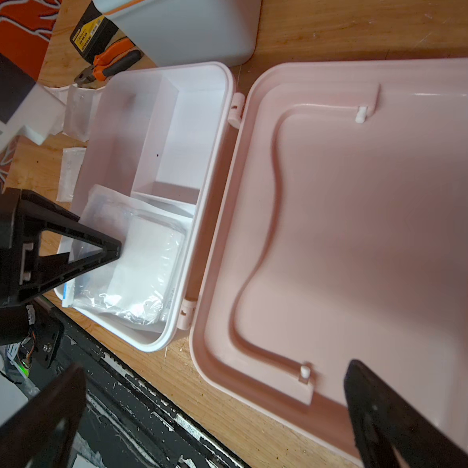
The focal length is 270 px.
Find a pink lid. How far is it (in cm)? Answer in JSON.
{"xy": [363, 262], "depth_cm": 17.9}
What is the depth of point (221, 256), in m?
0.21
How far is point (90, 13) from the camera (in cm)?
53.1
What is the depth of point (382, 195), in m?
0.18
